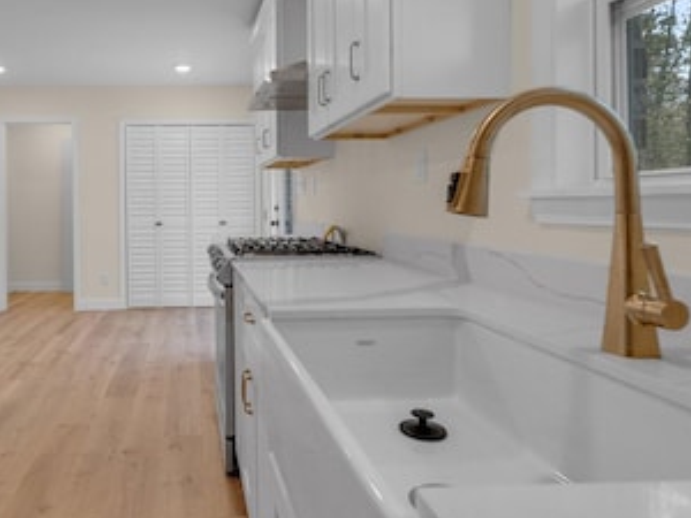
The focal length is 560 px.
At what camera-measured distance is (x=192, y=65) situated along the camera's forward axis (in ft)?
15.6

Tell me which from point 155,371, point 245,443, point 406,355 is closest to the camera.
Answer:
point 406,355

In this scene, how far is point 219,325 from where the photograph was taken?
7.57 feet

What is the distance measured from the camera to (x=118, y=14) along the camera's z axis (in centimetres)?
336

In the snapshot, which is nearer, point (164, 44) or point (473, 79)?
point (473, 79)

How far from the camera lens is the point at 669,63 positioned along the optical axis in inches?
51.3

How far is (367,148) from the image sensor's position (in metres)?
2.64

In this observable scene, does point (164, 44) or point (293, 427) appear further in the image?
point (164, 44)

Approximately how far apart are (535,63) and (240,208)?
456 cm

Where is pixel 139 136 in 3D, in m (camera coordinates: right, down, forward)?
(-2.15, -1.27, 5.38)

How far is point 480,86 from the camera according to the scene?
153 centimetres

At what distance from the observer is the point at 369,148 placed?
260cm

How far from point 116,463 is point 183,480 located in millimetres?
317

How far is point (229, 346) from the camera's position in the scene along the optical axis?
213 centimetres

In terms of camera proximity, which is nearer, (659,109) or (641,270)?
(641,270)

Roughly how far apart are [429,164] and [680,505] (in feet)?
5.29

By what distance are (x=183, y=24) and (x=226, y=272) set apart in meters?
2.38

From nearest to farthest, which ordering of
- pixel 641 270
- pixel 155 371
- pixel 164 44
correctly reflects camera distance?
pixel 641 270, pixel 155 371, pixel 164 44

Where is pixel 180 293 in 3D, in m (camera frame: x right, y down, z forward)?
(-1.75, 0.36, 5.62)

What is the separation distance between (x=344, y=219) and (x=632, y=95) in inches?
71.9

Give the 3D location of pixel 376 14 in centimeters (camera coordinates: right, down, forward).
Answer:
(6, -65, 150)

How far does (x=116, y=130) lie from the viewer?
5.30 m

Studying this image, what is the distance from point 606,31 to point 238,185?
15.3 feet
